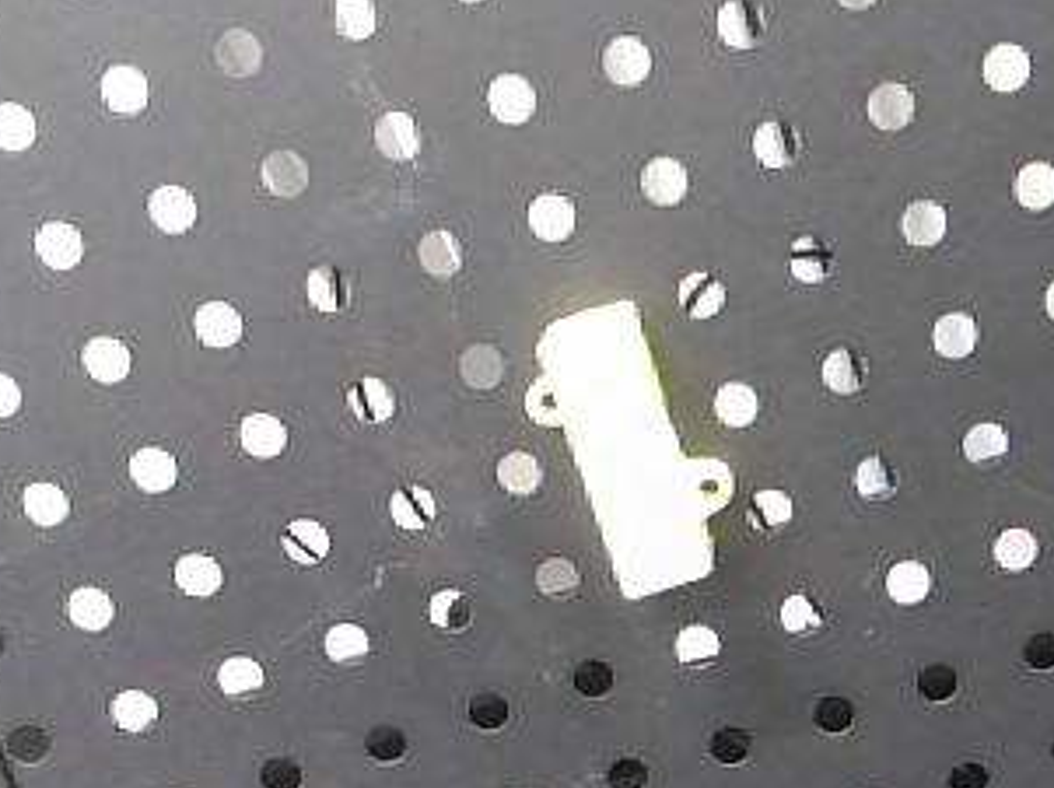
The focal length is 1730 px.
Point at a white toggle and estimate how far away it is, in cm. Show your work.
Location: (635, 446)
Endpoints: (565, 315), (700, 580)
Size in the image = √((700 - 565)² + (580 - 315)²) = 297 px
True size ≈ 3.8 cm
Distance from the camera = focal length · true size / size in the image = 1730 · 3.8 / 297 = 22.1 cm
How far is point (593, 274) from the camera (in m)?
0.231
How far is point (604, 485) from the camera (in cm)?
22.1
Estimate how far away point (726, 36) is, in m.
0.226
